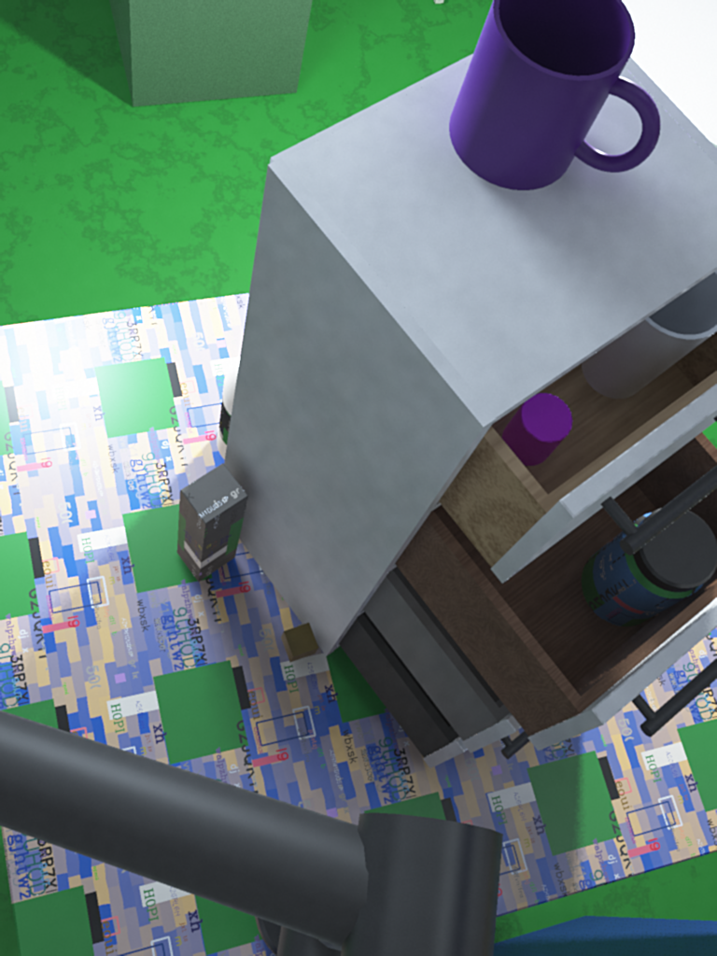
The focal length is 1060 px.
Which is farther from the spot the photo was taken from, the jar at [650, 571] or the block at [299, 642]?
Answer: The block.
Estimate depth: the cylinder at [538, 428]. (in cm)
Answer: 68.0 centimetres.
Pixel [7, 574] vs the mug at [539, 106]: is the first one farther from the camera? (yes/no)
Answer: Yes.
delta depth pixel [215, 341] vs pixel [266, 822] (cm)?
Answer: 59.9 centimetres.
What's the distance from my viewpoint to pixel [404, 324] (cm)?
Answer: 57.7 centimetres.
